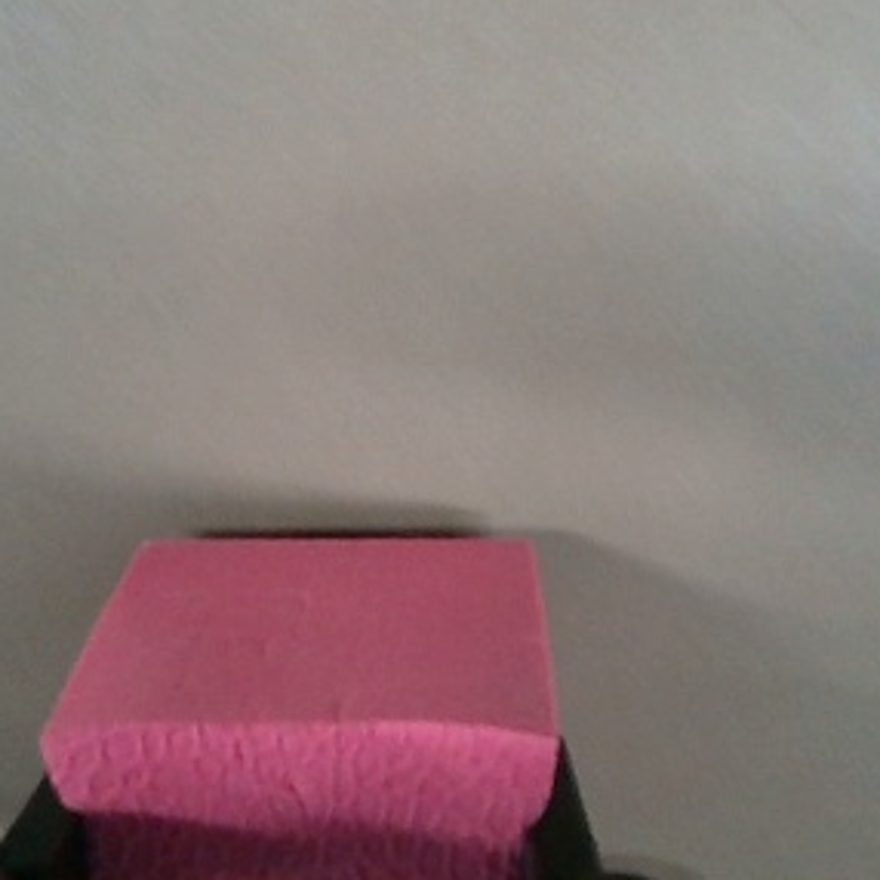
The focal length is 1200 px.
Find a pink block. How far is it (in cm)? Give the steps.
Location: (303, 743)
Edges: (90, 821), (530, 821)
Size in the image = 530 - 90 = 440 px
Physical size: about 4.8 cm
Distance = focal length * physical size / size in the image = 1200 * 4.8 / 440 = 13.1 cm
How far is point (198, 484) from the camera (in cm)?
19.6
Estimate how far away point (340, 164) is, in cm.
18.5
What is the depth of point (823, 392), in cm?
19.1
